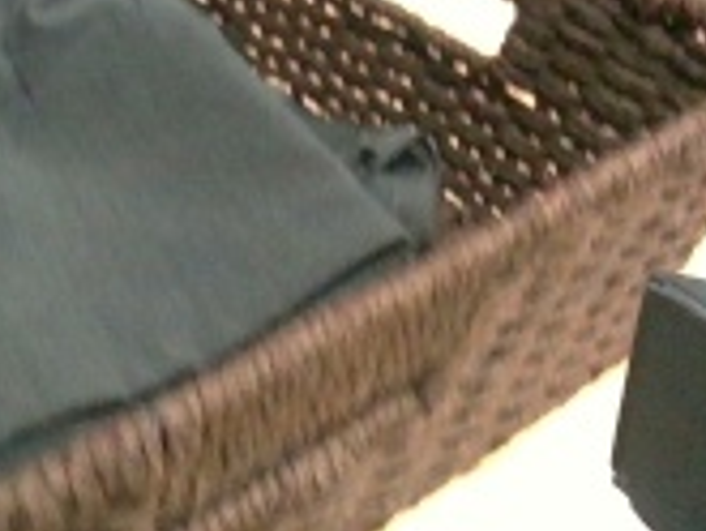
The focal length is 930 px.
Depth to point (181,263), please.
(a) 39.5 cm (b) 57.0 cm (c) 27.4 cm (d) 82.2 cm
c
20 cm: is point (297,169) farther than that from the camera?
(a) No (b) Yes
b
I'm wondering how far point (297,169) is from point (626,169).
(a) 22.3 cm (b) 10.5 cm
b
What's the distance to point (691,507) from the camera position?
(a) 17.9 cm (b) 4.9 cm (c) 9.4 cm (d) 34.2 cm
c
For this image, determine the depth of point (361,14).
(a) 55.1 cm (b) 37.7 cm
b
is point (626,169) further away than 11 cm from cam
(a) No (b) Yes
b
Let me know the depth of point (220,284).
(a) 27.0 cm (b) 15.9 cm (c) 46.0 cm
a
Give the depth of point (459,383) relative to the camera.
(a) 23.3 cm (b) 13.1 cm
a
